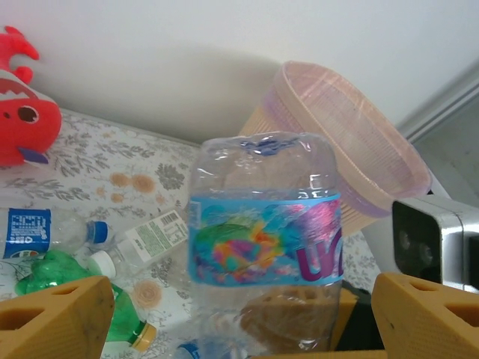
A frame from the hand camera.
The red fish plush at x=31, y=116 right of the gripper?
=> No
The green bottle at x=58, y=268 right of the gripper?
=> No
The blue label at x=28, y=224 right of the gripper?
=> No
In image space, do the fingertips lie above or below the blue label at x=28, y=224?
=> Below
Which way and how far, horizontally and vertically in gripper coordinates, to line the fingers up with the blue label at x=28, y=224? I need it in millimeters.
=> Left 242 mm; down 119 mm
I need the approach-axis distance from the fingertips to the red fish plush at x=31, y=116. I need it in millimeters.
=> 311 mm
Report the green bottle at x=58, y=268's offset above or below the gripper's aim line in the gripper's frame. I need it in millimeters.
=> Down 162 mm
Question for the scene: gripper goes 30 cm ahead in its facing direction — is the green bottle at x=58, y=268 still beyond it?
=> No
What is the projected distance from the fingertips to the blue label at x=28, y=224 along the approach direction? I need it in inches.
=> 8.2 in
